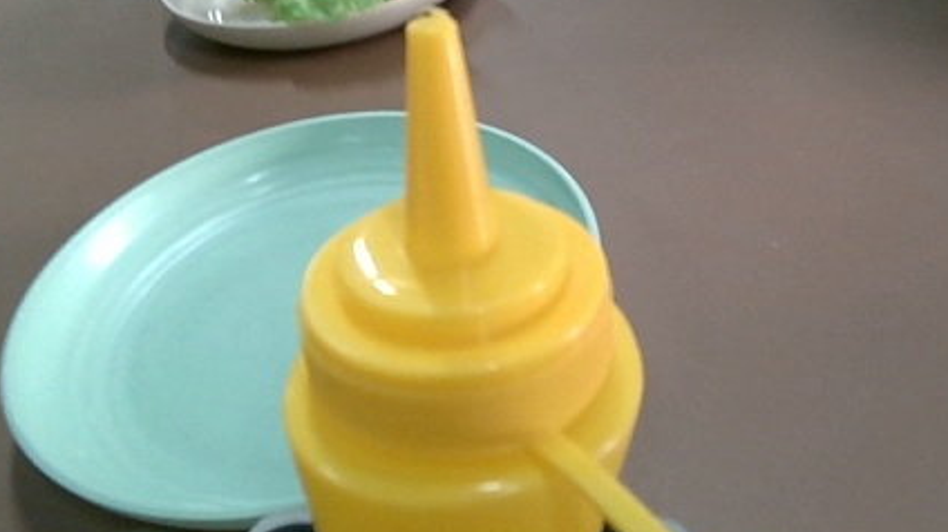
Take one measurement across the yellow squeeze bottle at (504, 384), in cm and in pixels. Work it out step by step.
Physical size ≈ 3.8 cm
Endpoints: (301, 320), (633, 426)
Size in pixels = √((633 - 301)² + (426 - 320)²) = 349 px
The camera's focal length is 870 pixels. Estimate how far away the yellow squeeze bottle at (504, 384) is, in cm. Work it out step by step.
Distance = focal length · physical size / size in pixels = 870 · 3.8 / 349 = 9.5 cm
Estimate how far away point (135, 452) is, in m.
0.254
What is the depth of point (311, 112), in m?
0.440
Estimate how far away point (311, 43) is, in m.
0.484
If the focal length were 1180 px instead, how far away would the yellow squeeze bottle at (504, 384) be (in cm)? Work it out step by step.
Distance = focal length · physical size / size in pixels = 1180 · 3.8 / 349 = 12.8 cm
